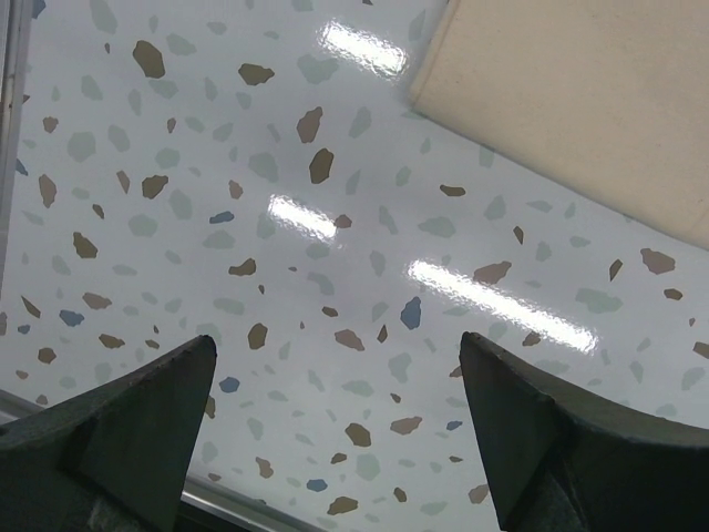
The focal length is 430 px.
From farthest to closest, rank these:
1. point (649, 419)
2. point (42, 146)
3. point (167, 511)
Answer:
point (42, 146) > point (167, 511) > point (649, 419)

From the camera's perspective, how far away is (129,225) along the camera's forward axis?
0.27 m

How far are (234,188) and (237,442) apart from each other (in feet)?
0.61

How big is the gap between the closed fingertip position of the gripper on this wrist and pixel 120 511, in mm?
78

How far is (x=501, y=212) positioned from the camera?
0.783 feet

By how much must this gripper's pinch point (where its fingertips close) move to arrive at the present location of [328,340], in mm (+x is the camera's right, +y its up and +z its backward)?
(-13, -21, -130)

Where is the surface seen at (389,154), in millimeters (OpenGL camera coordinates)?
(15, 63, -237)

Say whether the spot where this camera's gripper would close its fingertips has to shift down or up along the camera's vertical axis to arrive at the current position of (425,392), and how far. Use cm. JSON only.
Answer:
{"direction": "down", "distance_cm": 5.6}

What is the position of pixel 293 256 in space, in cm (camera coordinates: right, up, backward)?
(-4.2, 0.8, -26.4)

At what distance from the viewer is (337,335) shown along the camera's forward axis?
27.6 centimetres

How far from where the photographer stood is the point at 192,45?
23.4cm

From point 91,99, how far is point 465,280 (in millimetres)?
244

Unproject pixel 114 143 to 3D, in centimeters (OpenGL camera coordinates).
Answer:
(-14.8, 7.6, -25.7)

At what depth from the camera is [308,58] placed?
0.23 m

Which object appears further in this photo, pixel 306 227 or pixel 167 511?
pixel 306 227

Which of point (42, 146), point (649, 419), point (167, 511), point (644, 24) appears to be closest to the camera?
point (649, 419)

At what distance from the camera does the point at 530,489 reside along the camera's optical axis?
9.2 centimetres

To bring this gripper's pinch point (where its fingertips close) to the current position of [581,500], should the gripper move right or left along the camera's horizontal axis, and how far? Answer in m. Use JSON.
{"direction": "right", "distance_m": 0.045}

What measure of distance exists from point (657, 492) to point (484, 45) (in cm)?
21.5

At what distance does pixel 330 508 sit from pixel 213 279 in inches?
7.56

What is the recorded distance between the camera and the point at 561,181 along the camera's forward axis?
0.23 metres

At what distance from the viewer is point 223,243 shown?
0.27 metres

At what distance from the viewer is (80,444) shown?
75 millimetres

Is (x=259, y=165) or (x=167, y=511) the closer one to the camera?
(x=167, y=511)

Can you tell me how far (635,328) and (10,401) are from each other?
0.45 meters

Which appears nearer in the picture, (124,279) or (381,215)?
(381,215)

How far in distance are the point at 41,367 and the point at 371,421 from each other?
0.814 ft
